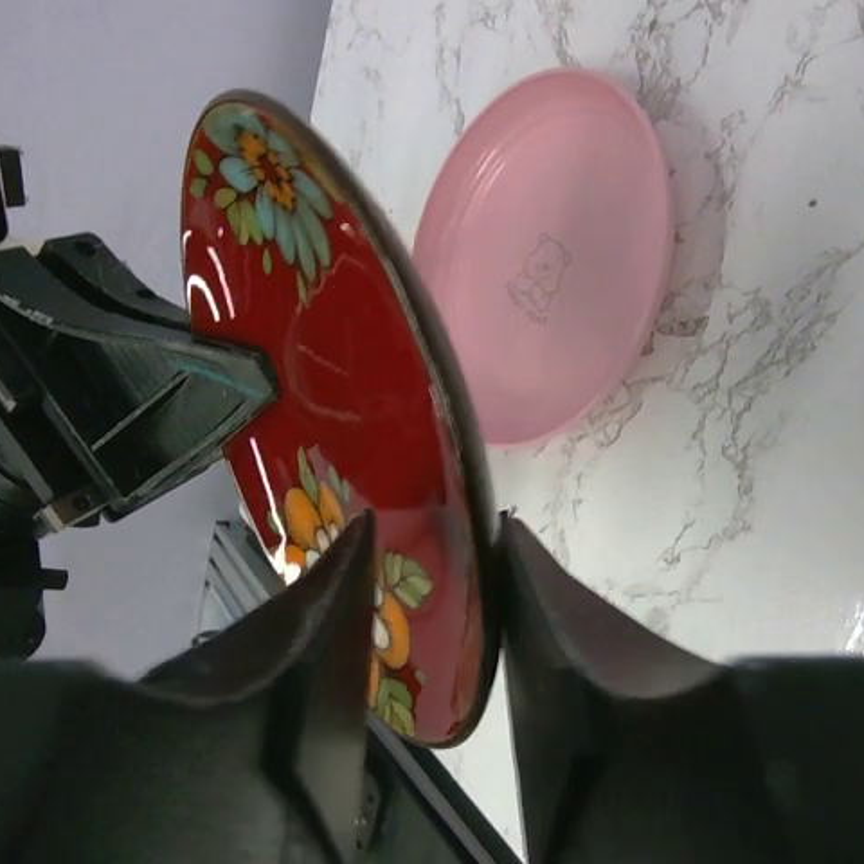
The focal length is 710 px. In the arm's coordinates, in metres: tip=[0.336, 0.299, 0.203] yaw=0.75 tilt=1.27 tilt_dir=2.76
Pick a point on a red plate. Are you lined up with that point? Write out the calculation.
Red plate: pixel (299, 274)
Going straight down, the gripper lands at: (441, 531)
Error right in the image ≈ -0.031 m
Error up in the image ≈ 0.064 m
Image right, in the arm's axes = (cos(yaw), sin(yaw)) = (cos(0.75), sin(0.75)) = (0.732, 0.682)
Image up, in the arm's axes = (-sin(yaw), cos(yaw)) = (-0.682, 0.732)
Move = error right × image right + error up × image up = -0.031 × (0.732, 0.682) + 0.064 × (-0.682, 0.732) = (-0.066, 0.026) m
New position = tip + move = (0.336, 0.299) + (-0.066, 0.026) = (0.270, 0.325) m
Distance to move = √((-0.066)² + 0.026²) = 0.071 m
Lined up (within 0.02 m)? 0.071 ≥ 0.02, so no
